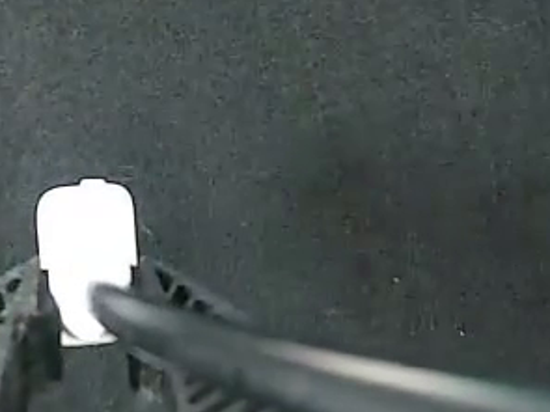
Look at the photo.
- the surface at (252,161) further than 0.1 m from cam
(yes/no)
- yes
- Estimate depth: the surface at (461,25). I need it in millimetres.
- The surface at (461,25) sits about 233 mm away.
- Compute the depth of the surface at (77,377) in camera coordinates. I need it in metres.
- About 0.203 m from the camera.
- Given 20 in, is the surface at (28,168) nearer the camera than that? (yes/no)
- yes
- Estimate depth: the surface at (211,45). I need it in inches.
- Around 9.0 in.
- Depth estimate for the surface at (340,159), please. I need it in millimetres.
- Depth: 221 mm.
